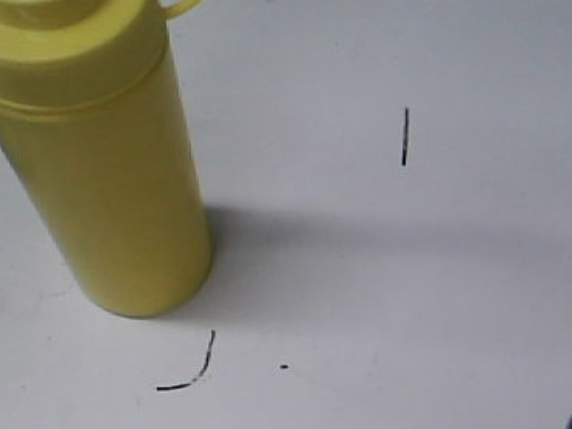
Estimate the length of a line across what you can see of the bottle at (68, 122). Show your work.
True size ≈ 6.0 cm
Opposite edges: (3, 151), (174, 77)
Size in pixels = √((174 - 3)² + (151 - 77)²) = 186 px
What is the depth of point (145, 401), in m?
0.34
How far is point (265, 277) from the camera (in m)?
0.37
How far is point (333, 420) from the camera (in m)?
0.34
